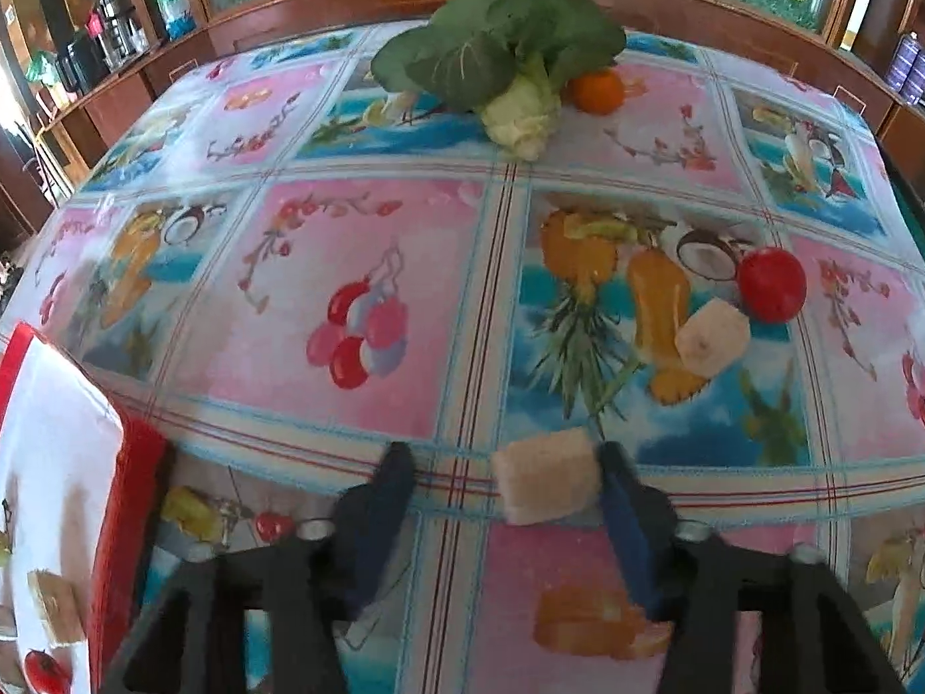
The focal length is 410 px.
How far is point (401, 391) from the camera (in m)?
0.135
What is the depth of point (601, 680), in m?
0.090
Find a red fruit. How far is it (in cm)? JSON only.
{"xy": [771, 279], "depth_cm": 13.4}
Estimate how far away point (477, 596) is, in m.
0.104
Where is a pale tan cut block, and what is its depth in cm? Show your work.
Pixel: (549, 474)
Edges: (498, 488), (597, 465)
Size in pixels = √((597 - 498)² + (488 - 465)²) = 102 px
Real size ≈ 2.8 cm
Depth = focal length × real size / size in pixels = 410 × 2.8 / 102 = 11.3 cm
